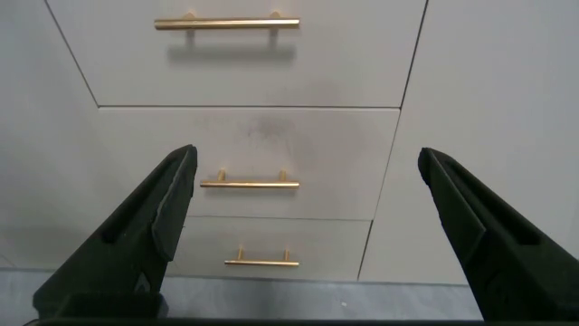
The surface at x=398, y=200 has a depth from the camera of 53.2 centimeters.
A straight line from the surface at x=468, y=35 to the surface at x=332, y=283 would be 59.4 centimeters long.
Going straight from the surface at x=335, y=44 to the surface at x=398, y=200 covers 31.7 centimeters.
